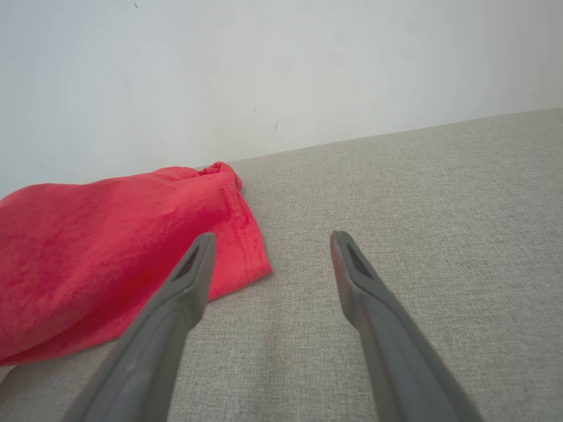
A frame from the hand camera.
Query: What's the range from the camera to point column 265, row 326?
Result: Somewhere near 178mm.
Query: Which of point column 217, row 59 or point column 275, row 188 is the shorter distance from the camera?
Result: Point column 275, row 188 is nearer the lens.
Query: What is the distance between point column 275, row 188 and point column 217, row 59, measured point to point?
Result: I'd say 353mm.
Query: What is the depth value of point column 72, row 247?
Result: 193mm, roughly.
Query: Depth comparison between point column 349, row 365 and point column 200, row 82: which is farther?
Result: Point column 200, row 82 is further away.
